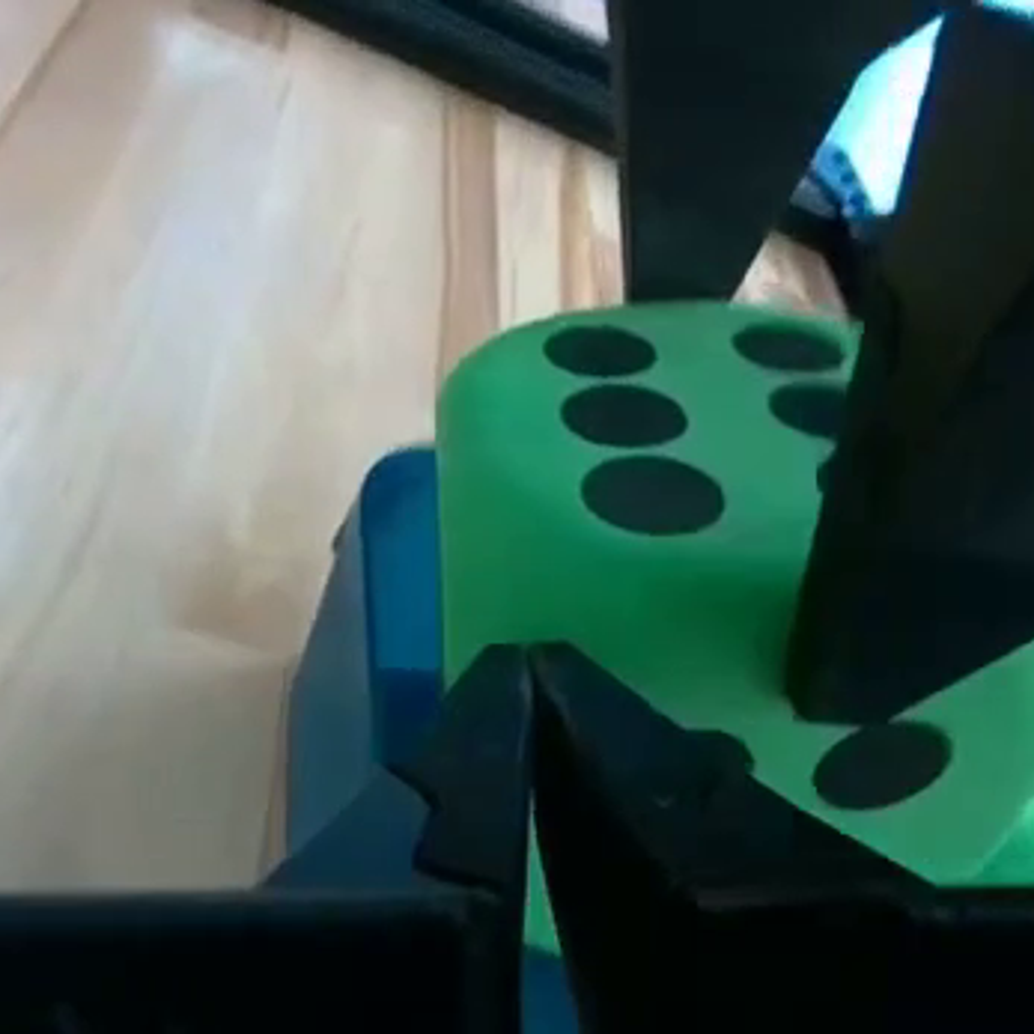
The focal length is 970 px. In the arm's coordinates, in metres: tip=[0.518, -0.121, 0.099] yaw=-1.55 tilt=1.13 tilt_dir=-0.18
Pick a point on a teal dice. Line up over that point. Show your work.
Teal dice: pixel (642, 418)
Where the gripper would land: (547, 694)
Error right in the image ≈ 0.012 m
Error up in the image ≈ 0.040 m
Image right, in the arm's axes = (cos(yaw), sin(yaw)) = (cos(-1.55), sin(-1.55)) = (0.021, -1.000)
Image up, in the arm's axes = (-sin(yaw), cos(yaw)) = (1.000, 0.021)
Move = error right * image right + error up * image up = 0.012 * (0.021, -1.000) + 0.040 * (1.000, 0.021) = (0.040, -0.011) m
Goal = tip + move = (0.518, -0.121) + (0.040, -0.011) = (0.558, -0.132) m
Distance to move = sqrt(0.040^2 + (-0.011)^2) = 0.041 m
Lined up already (within 0.02 m)? 0.041 >= 0.02, so no
